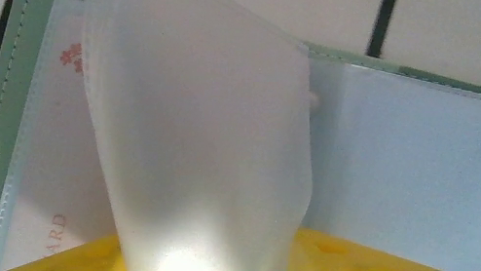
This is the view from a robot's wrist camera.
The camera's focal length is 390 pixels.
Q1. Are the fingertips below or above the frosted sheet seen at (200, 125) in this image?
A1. In the image, the fingertips are below the frosted sheet seen at (200, 125).

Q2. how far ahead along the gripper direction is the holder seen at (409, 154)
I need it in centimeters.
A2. The remaining forward travel before the fingers are even with the holder seen at (409, 154) is 1.9 centimeters.

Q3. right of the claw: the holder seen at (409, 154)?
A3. yep

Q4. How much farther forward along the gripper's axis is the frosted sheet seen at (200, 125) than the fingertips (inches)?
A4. In the pointing direction, the distance still to close between the jaws and the frosted sheet seen at (200, 125) is 0.4 inches.

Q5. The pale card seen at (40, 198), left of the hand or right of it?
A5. The pale card seen at (40, 198) is positioned to the gripper's left.

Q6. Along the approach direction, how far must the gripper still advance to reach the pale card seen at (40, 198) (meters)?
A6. The pale card seen at (40, 198) lies ahead of the gripper tips, along the gripper axis, by 0.015 meters.

